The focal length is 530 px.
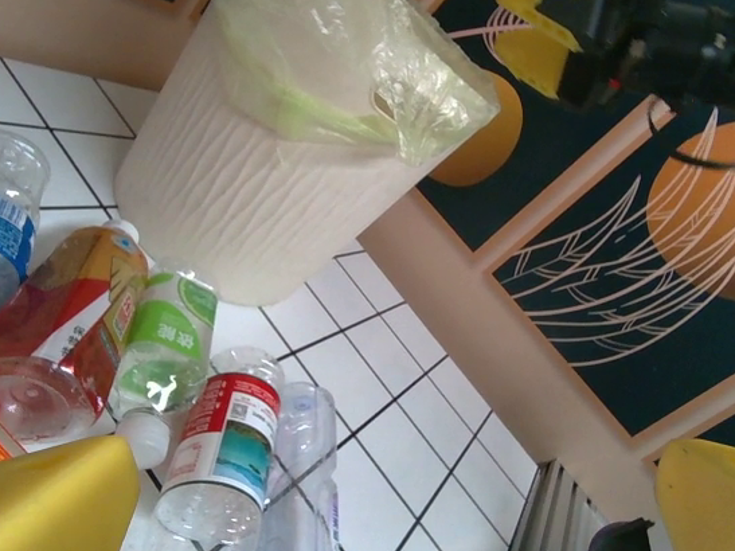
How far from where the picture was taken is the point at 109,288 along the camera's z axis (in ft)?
1.130

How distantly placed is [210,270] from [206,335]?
10.5 cm

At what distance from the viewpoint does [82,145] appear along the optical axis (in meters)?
0.528

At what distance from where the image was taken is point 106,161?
53.8cm

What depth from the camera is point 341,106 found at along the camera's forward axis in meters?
0.375

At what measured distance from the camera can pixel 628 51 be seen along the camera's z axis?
321mm

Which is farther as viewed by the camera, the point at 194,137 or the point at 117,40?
the point at 117,40

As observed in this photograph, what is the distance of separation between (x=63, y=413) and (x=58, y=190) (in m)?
0.248

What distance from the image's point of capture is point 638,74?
332mm

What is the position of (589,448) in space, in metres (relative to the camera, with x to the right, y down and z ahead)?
(0.328, 0.256, 0.772)

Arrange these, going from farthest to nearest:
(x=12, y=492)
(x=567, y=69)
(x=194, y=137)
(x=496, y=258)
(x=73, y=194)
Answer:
(x=496, y=258), (x=73, y=194), (x=194, y=137), (x=567, y=69), (x=12, y=492)

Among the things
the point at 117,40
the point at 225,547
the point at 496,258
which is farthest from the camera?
the point at 496,258

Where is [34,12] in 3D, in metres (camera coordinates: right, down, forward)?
(-0.326, -0.257, 0.527)

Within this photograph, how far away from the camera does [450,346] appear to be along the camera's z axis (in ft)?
2.768

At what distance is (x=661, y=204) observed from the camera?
0.687 metres

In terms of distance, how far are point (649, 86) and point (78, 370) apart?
15.21 inches

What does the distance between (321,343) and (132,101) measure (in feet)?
1.216

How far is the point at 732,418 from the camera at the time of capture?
27.00 inches

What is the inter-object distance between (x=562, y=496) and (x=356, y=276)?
0.420 meters

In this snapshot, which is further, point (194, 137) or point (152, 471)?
point (194, 137)

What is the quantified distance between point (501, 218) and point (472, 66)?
282 millimetres

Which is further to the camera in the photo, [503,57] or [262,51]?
[503,57]

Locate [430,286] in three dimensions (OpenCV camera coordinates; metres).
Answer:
(0.101, 0.018, 0.847)
